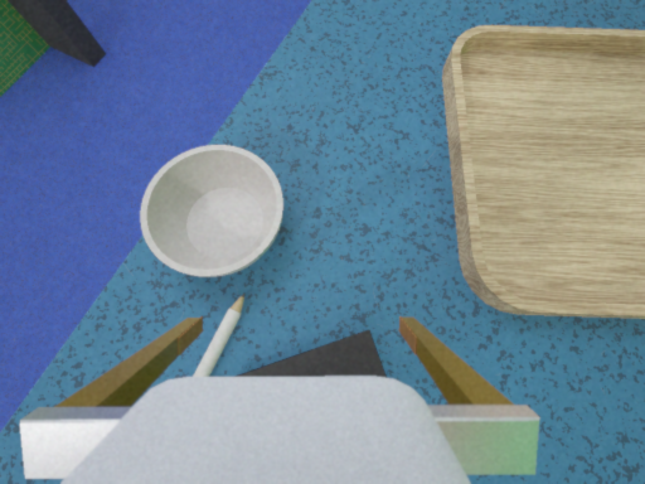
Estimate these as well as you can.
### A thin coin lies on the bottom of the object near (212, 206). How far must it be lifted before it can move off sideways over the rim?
30 mm

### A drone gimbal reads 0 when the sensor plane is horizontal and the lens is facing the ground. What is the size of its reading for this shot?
17 degrees

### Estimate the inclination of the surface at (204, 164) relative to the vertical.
19 degrees

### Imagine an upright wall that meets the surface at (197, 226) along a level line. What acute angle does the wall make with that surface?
90 degrees

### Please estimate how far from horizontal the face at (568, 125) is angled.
0 degrees

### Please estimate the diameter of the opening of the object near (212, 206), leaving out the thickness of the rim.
85 mm

